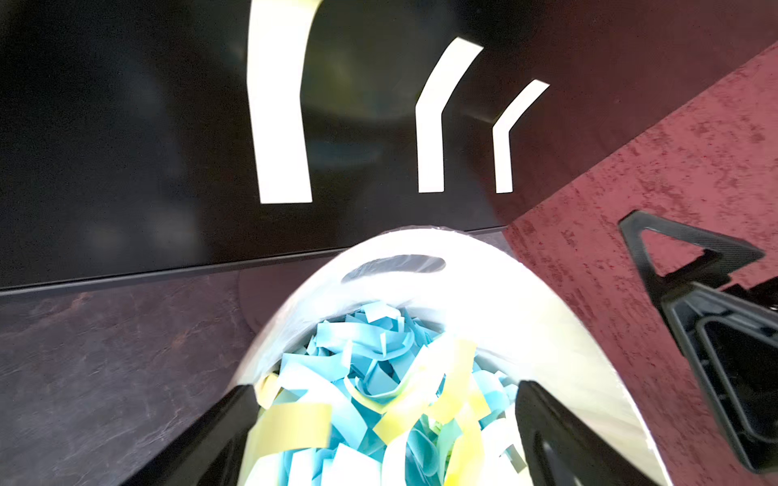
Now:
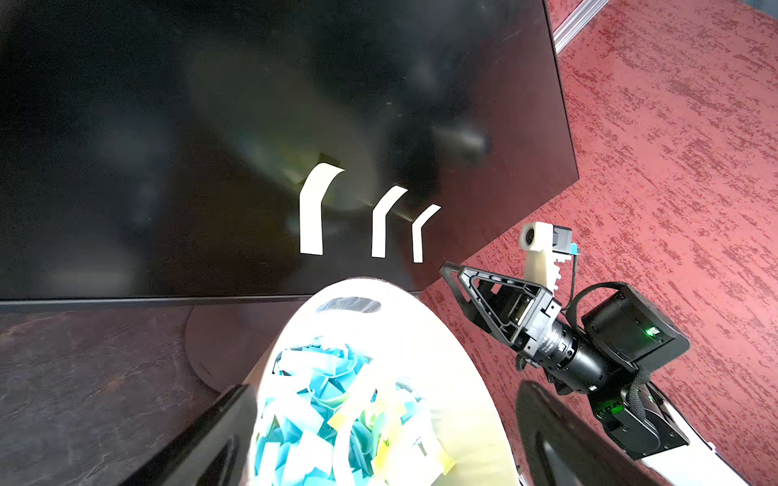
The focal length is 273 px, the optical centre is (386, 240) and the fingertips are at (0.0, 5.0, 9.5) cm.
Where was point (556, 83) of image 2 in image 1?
out of view
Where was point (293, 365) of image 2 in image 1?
[335, 340]
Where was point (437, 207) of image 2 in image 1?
[543, 86]
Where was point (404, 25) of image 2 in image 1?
out of view
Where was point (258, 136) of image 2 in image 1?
out of view
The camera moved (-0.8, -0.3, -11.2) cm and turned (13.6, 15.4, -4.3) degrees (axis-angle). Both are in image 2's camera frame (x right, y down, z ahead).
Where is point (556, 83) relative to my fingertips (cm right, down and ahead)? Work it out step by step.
In image 1: out of view, so can't triangulate
Depth by eye ≈ 23.5 cm
Right of the camera ≈ 14.7 cm
Down from the camera ≈ -12.7 cm
Offset = (right, down, depth) − fingertips = (14.7, -12.7, 23.5) − (0.0, 5.0, 9.5) = (14.7, -17.7, 14.0) cm
Would the fingertips close on that exact spot? no
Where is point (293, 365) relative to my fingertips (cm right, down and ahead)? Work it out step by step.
In image 1: (335, 340)
Lens distortion: small
With the camera's turn undone = (335, 340) rotated by (-13.6, -15.4, 4.3) degrees = (227, 430)
Shift in x = 227 − 293 = -66 px
Pixels from centre = 227 − 386 = -159 px
Depth = (focal length × move right − pixels from centre × move ahead) ÷ shift = (273 × (-0.8) − (-159) × (-11.2)) ÷ (-66) = (-218.4 − 1780.8) ÷ (-66) = -1999.2 ÷ (-66) = 30.3 cm
Right of the camera ≈ -10.3 cm
Down from the camera ≈ 13.0 cm
Offset = (right, down, depth) − fingertips = (-10.3, 13.0, 30.3) − (0.0, 5.0, 9.5) = (-10.3, 8.0, 20.8) cm
Would the fingertips close on that exact spot? no
